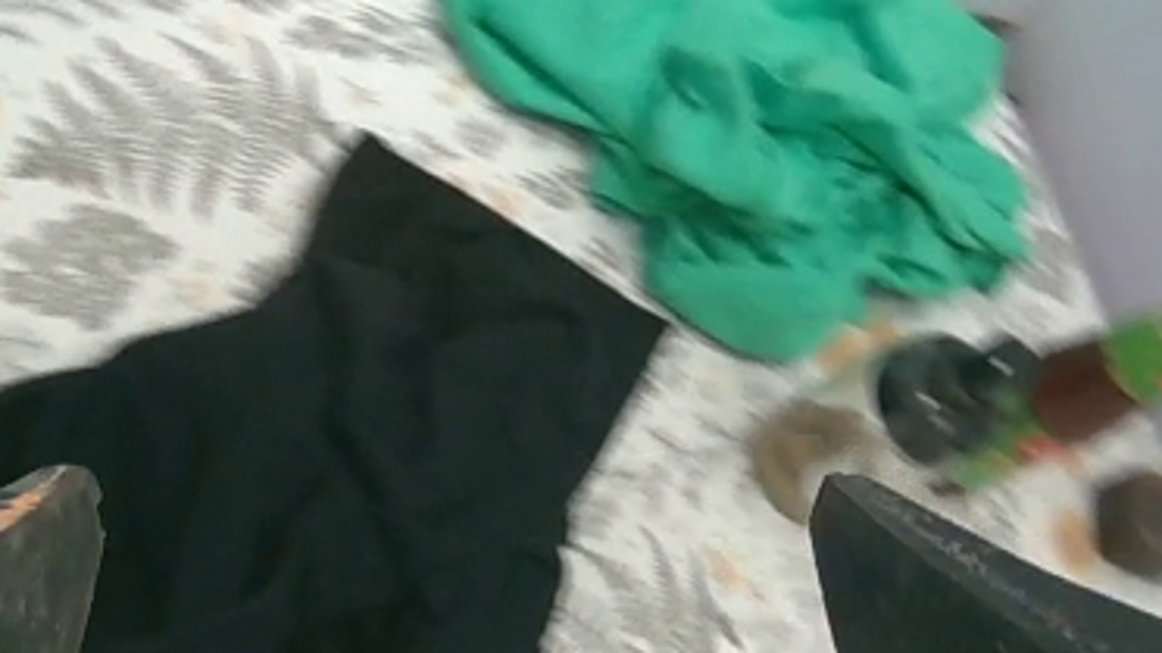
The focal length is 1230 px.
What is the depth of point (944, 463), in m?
0.542
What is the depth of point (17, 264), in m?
0.494
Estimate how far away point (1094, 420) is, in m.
0.577
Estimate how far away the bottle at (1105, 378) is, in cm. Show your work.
Real size: about 3.9 cm
Edges: (1087, 340), (1124, 416)
Size in pixels = sqrt((1124 - 1087)^2 + (416 - 340)^2) = 85 px
Depth = focal length * real size / size in pixels = 1230 * 3.9 / 85 = 56.4 cm
